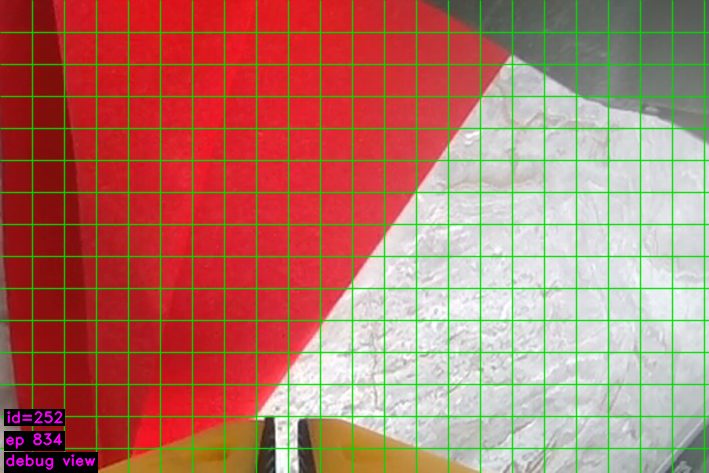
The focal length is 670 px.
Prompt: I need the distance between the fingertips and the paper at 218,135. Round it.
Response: ~0.05 m

